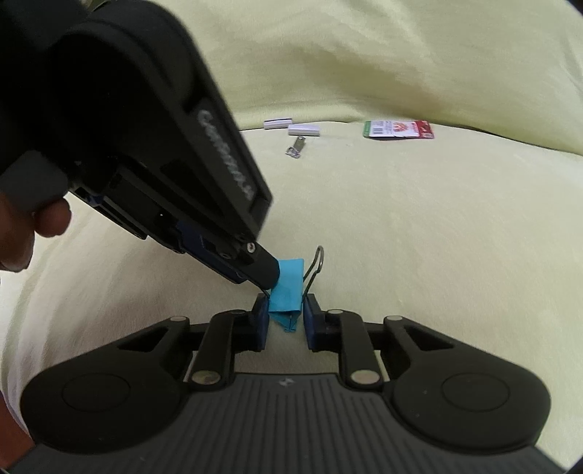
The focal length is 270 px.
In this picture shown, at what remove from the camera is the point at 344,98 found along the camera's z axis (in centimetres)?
42.5

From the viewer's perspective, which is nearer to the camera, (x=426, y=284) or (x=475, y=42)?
(x=426, y=284)

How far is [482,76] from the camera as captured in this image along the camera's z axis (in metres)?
0.30

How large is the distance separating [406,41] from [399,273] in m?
0.37

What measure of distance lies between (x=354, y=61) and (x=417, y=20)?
133mm

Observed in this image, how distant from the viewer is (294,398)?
0.170ft

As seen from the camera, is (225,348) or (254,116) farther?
(254,116)

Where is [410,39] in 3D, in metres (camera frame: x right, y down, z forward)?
(0.193, -0.313, 0.318)

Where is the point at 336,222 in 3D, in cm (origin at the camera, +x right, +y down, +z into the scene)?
(4.6, -1.4, 26.3)

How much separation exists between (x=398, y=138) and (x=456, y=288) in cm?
28.9

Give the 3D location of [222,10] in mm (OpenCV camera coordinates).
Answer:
(-120, -407, 352)

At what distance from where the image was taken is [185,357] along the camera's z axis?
78 millimetres

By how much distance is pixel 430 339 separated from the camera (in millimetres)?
73

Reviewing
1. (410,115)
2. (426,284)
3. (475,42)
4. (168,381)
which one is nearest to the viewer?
(168,381)

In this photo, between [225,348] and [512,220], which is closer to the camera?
[225,348]

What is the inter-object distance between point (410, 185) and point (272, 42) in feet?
1.07

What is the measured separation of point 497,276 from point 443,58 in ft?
1.16

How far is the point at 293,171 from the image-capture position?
346mm

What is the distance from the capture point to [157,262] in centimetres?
25.5

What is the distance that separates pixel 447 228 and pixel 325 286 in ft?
0.45

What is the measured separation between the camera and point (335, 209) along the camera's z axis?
27.8cm

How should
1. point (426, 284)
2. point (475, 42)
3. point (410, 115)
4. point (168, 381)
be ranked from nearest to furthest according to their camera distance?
point (168, 381) → point (426, 284) → point (475, 42) → point (410, 115)

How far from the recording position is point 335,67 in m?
0.39
